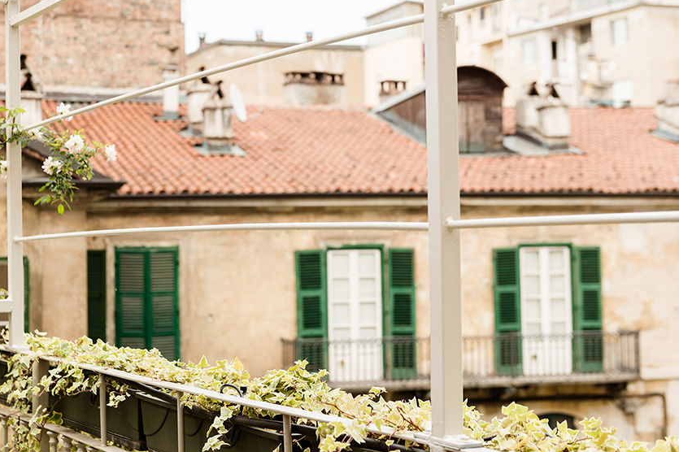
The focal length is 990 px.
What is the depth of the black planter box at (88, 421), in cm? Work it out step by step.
Endpoints: (53, 407), (140, 408)
Physical size ≈ 21.7 cm
Apparent size = √((140 - 53)² + (408 - 407)²) = 87 px
Distance from the camera = focal length × physical size / apparent size = 990 × 21.7 / 87 = 246.9 cm
